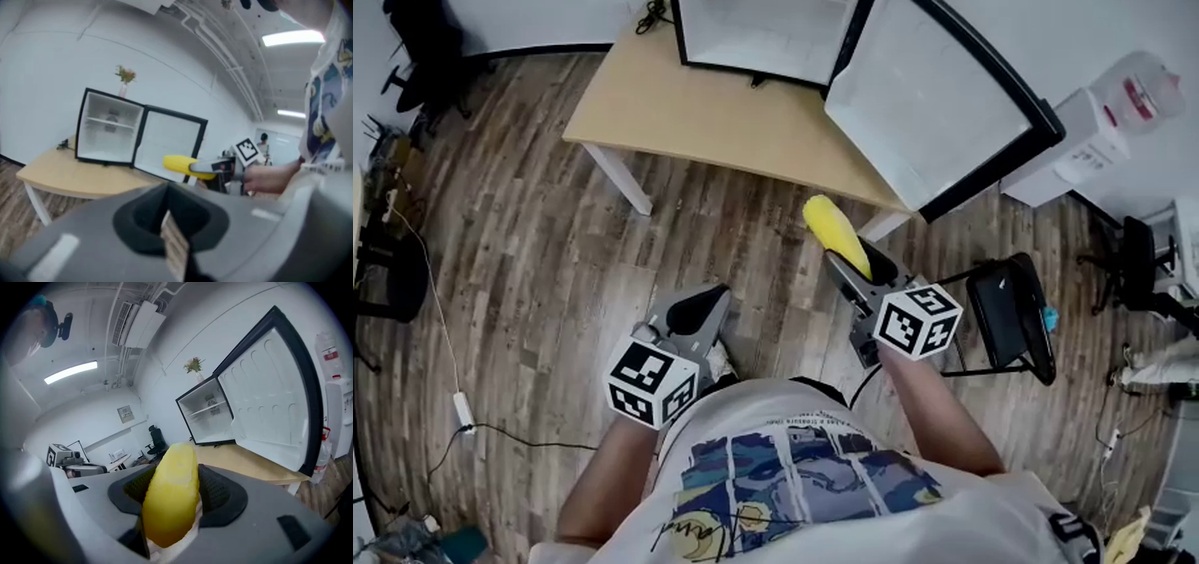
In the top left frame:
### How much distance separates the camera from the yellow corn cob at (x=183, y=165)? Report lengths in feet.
Approx. 0.8 ft.

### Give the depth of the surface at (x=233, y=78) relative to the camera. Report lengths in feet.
Approx. 6.3 ft.

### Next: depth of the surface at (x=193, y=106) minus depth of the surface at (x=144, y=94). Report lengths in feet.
Approx. 1.9 ft.

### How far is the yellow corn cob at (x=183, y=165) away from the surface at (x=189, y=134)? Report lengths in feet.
Approx. 1.1 ft.

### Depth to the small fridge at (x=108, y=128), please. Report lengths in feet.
Approx. 2.2 ft.

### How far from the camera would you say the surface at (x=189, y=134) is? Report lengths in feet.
Approx. 1.9 ft.

